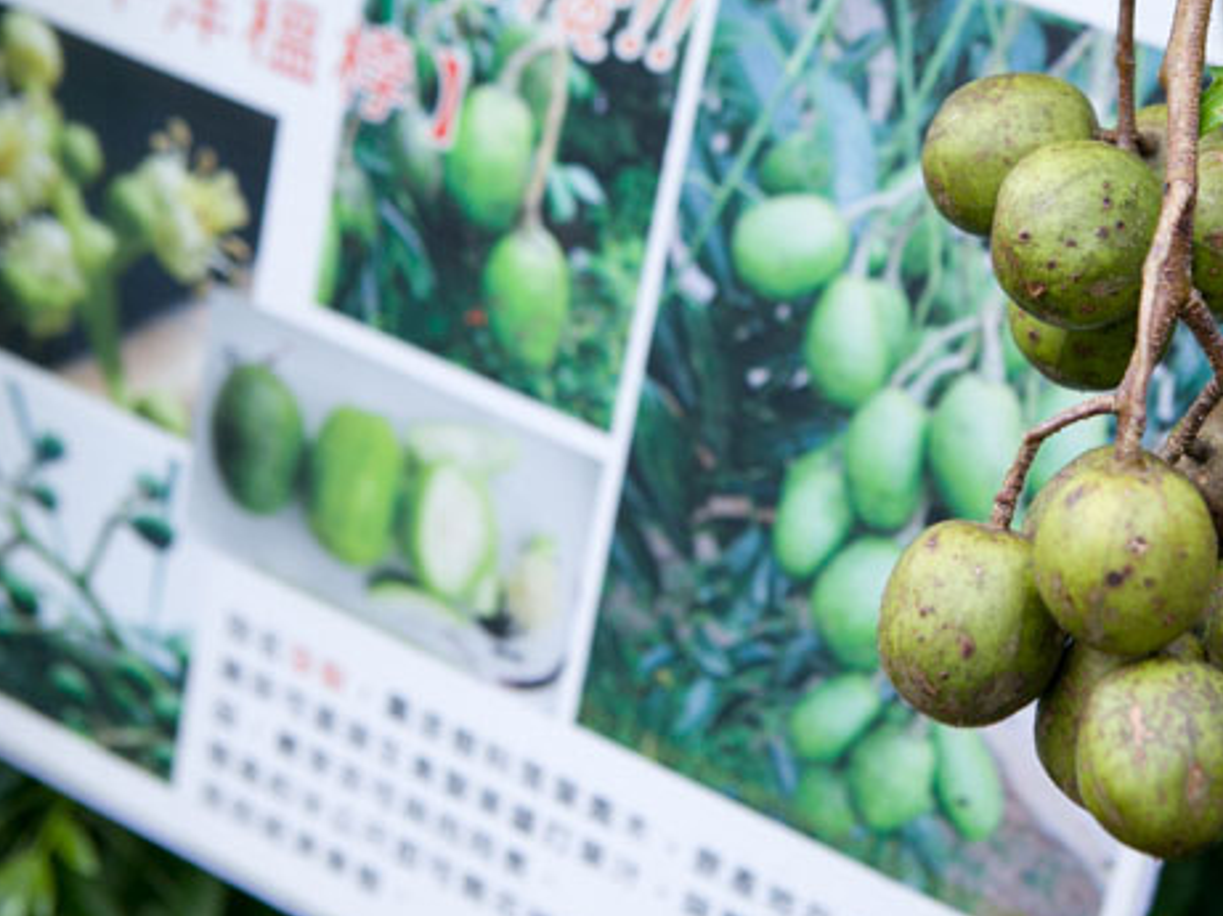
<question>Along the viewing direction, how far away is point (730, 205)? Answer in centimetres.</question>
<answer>approx. 92.1 cm</answer>
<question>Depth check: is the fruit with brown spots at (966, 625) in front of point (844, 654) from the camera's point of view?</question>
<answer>yes</answer>
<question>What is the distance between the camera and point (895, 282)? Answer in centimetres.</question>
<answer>approx. 90.1 cm</answer>
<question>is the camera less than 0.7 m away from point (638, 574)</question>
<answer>no</answer>
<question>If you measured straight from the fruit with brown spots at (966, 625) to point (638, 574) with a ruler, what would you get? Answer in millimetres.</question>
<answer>approx. 312 mm</answer>
